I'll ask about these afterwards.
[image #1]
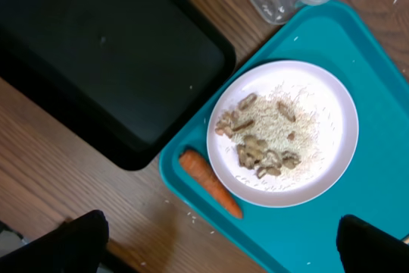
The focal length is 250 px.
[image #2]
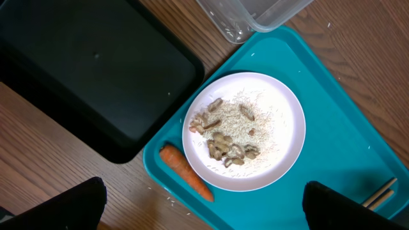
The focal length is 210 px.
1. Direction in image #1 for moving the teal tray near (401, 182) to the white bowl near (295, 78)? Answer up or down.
Up
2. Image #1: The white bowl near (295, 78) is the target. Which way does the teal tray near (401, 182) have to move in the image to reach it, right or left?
Left
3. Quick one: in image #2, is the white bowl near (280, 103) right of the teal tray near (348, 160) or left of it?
Left
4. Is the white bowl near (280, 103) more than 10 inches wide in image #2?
Nope
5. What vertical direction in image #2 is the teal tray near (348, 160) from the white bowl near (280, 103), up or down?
Down
